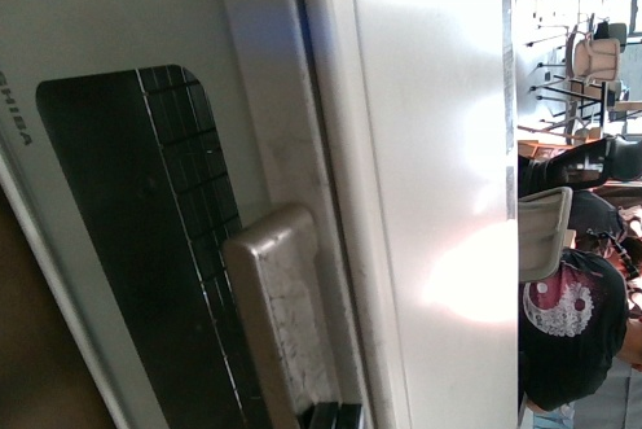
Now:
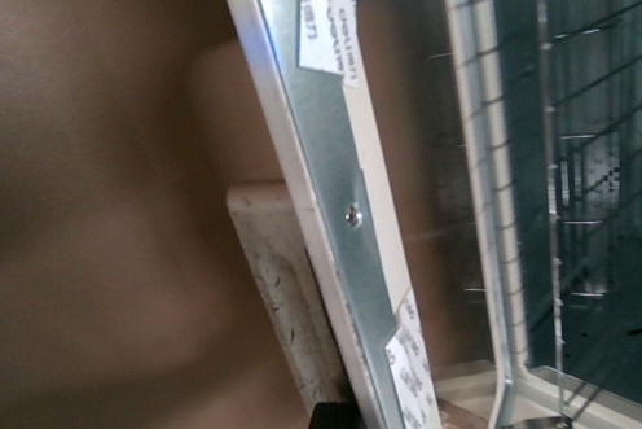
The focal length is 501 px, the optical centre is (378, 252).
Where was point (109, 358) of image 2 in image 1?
out of view
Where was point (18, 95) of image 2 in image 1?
out of view
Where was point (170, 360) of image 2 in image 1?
out of view
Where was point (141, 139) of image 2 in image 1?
out of view
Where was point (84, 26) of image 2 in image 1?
out of view
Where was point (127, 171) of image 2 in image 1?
out of view
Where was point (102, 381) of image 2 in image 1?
out of view
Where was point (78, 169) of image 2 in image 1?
out of view
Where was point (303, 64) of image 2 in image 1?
out of view
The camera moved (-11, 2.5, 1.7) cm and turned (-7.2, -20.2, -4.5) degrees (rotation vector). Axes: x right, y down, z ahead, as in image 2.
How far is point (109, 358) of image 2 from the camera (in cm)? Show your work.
Match in image 1: out of view, so can't triangulate
Depth by eye ≈ 18.6 cm
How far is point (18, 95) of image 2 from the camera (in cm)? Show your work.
Match in image 1: out of view, so can't triangulate
Depth by eye ≈ 15.1 cm
